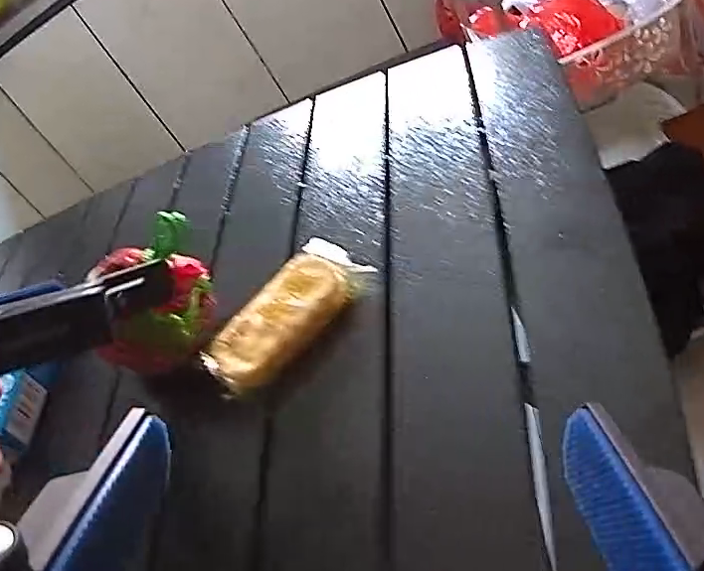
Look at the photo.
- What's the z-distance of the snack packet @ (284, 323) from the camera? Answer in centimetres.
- 29.9 centimetres
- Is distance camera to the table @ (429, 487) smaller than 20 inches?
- yes
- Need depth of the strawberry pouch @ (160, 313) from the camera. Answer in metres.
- 0.301 metres
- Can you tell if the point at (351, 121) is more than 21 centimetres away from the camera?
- yes
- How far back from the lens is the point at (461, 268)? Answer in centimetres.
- 28.6 centimetres
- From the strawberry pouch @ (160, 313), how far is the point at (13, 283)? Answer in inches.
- 12.2 inches
